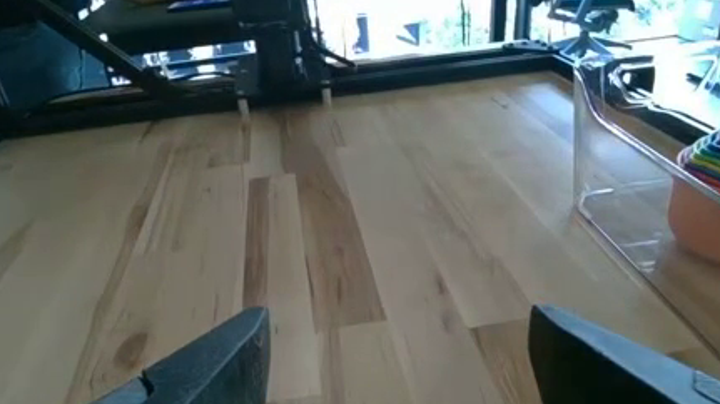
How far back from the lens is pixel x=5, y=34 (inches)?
27.7 in, roughly.
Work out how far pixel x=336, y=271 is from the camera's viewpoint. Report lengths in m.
I'd say 0.374 m.
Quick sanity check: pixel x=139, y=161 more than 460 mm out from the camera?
yes
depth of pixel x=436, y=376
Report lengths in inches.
I'd say 11.1 in.
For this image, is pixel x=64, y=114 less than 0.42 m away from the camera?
no
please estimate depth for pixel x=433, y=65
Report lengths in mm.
749 mm from the camera.
